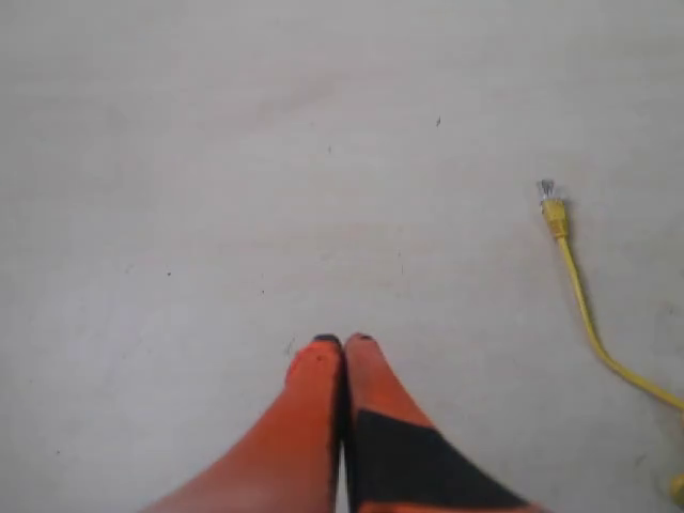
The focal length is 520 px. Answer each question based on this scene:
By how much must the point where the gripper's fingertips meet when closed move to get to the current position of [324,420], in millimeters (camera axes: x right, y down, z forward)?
(-4, -3, -39)

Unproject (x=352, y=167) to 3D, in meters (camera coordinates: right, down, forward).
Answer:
(0.008, -0.048, 0.383)

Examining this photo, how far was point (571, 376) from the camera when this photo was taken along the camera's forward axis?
312 mm

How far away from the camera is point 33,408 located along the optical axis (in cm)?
31.9

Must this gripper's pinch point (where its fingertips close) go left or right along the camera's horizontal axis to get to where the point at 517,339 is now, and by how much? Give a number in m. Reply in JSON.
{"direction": "right", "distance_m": 0.106}

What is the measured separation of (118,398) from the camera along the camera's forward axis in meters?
0.32

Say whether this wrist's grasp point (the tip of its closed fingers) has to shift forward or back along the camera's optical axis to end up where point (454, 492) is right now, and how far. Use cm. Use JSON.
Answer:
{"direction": "back", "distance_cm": 5.6}

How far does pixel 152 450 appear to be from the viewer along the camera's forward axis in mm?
306

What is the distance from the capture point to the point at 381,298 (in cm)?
33.8

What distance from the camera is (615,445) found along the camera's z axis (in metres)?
0.29

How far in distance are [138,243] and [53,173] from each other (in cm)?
9.3

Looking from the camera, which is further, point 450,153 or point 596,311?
point 450,153

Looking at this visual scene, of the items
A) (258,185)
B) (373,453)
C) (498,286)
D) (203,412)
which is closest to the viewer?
(373,453)

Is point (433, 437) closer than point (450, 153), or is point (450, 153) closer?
point (433, 437)

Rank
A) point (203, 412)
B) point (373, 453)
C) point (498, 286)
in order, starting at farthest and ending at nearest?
point (498, 286) → point (203, 412) → point (373, 453)

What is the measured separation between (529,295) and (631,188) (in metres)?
0.11

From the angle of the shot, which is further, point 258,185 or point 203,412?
point 258,185

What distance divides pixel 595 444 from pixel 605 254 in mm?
117

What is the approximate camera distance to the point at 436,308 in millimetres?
333

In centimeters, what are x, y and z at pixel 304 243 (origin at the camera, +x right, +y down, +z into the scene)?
(-2.5, 0.7, 35.8)

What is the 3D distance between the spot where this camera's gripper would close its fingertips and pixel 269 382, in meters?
0.21

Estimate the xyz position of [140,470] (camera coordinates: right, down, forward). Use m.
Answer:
(-0.114, 0.135, 0.302)

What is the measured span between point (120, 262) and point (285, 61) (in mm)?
204

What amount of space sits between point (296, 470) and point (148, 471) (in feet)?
0.91

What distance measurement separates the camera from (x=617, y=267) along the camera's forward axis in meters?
0.34

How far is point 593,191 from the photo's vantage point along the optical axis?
364 mm

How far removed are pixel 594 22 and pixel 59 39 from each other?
448 millimetres
